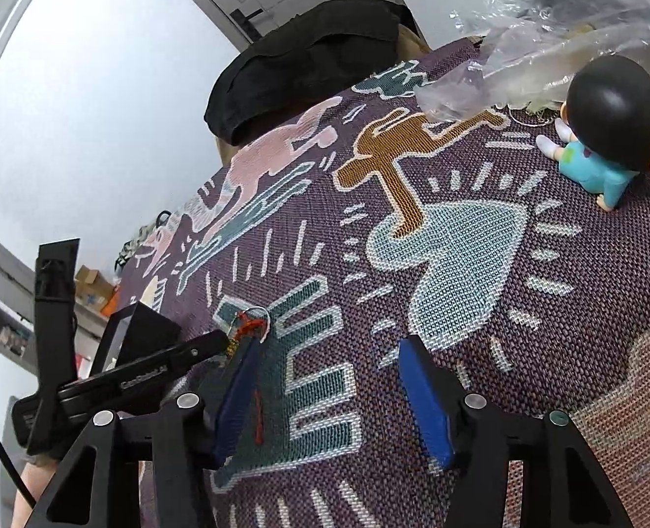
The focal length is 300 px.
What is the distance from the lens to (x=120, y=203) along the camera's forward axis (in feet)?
5.62

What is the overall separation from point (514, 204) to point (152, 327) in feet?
1.12

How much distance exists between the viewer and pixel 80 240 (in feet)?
5.98

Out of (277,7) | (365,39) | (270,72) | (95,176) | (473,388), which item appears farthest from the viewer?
(95,176)

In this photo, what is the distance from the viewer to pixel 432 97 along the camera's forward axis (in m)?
0.22

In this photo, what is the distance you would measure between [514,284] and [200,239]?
40.2cm

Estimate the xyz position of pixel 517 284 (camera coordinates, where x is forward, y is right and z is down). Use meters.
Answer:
(0.139, 0.103, 0.011)

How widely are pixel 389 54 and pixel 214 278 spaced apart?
48.8 centimetres

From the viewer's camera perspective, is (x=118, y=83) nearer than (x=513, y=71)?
No

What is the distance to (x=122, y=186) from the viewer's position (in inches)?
64.26

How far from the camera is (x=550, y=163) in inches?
6.40

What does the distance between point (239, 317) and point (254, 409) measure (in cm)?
9.0

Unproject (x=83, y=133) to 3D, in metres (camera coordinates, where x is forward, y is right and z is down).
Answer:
(1.305, -1.508, -0.815)

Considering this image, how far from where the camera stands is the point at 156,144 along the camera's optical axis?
151.4 centimetres

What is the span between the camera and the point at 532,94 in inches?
5.62

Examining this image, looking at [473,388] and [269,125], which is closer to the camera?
[473,388]

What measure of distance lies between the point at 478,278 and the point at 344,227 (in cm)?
12.3

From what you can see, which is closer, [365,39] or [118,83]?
[365,39]

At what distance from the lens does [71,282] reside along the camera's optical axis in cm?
12.9

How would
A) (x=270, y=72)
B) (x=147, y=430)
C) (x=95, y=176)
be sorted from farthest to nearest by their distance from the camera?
(x=95, y=176) > (x=270, y=72) > (x=147, y=430)

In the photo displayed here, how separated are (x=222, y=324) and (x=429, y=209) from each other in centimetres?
20.5

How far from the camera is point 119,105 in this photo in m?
1.28

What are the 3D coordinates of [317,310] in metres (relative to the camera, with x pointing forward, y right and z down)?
(0.213, -0.005, 0.033)
